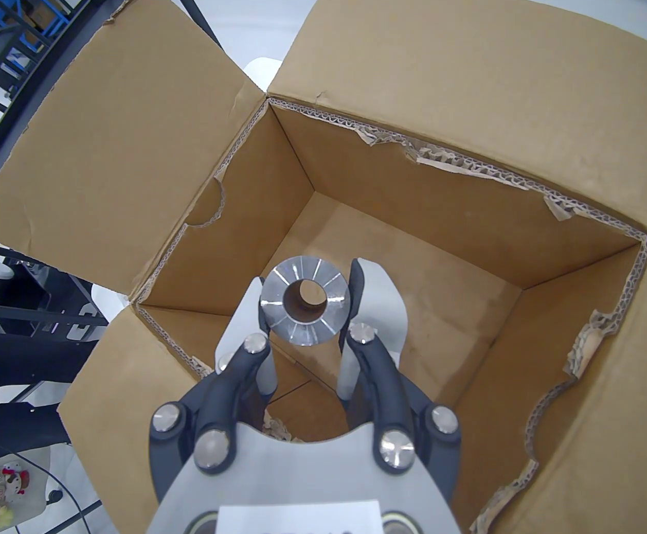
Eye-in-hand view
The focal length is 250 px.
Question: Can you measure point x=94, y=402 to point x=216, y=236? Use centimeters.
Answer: 17.0 cm

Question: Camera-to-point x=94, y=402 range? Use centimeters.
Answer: 18.3 cm

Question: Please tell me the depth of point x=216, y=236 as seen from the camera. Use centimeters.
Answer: 25.7 cm

